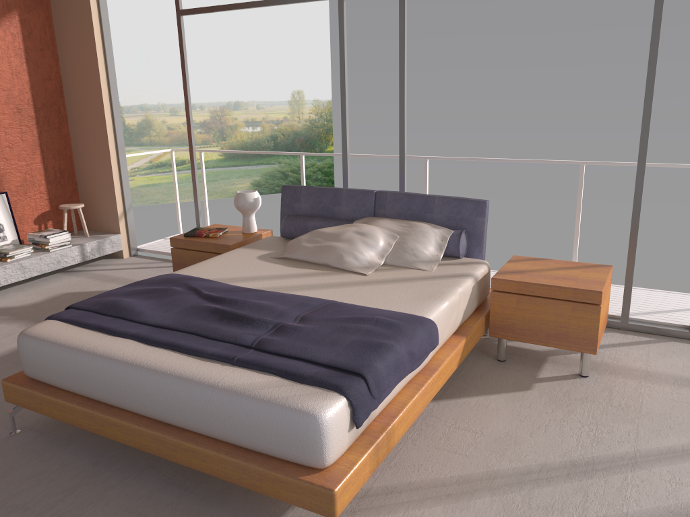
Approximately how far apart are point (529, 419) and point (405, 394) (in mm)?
788

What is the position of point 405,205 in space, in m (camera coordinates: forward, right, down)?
(4.31, 0.44, -0.38)

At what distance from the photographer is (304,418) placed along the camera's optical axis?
2189 mm

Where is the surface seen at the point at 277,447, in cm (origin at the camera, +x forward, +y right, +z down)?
(227, -25, 72)

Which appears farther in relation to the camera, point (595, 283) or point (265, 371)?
point (595, 283)

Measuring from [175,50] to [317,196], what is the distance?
19395mm

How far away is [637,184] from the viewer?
394cm

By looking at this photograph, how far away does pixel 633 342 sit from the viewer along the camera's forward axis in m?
4.01

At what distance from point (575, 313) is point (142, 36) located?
70.0 feet

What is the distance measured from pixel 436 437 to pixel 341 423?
0.92 m

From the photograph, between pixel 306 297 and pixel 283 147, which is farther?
pixel 283 147

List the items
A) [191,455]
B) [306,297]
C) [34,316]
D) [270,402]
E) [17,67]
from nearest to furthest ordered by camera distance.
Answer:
[270,402]
[191,455]
[306,297]
[34,316]
[17,67]

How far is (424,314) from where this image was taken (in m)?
3.08

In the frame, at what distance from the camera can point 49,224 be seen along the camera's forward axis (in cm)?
625

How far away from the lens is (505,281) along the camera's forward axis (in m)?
3.59

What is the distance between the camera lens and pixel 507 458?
281 centimetres

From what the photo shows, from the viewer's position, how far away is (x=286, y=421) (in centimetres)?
222

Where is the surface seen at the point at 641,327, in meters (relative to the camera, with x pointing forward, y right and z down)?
(4.15, 2.06, 0.48)

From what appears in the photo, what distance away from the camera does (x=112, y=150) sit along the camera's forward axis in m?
6.14

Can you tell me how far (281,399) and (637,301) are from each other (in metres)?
3.36

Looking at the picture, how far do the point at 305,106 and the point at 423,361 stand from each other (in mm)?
22187

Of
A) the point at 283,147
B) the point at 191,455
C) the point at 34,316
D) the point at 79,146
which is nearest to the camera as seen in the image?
the point at 191,455

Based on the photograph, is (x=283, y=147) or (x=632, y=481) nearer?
(x=632, y=481)
